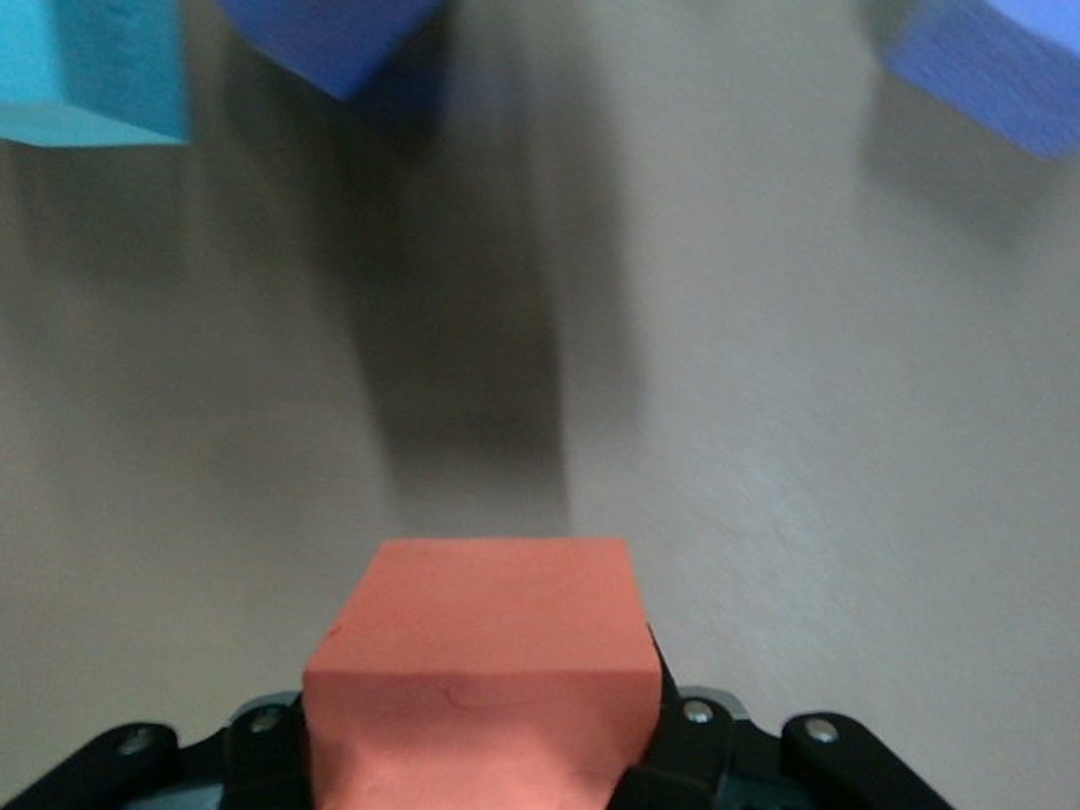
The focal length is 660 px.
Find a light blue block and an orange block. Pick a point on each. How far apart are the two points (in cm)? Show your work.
Light blue block: at (91, 68), depth ~ 19.5 cm
Orange block: at (481, 675), depth ~ 10.8 cm
Offset in the image plane ~ 19.3 cm
Depth offset = 19.5 - 10.8 = 8.7 cm
Distance = sqrt(offset in the image plane**2 + depth offset**2) = sqrt(19.3**2 + 8.7**2) = 21.2 cm
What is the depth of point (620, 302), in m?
0.233
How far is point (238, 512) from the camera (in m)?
0.266
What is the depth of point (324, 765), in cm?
10.8
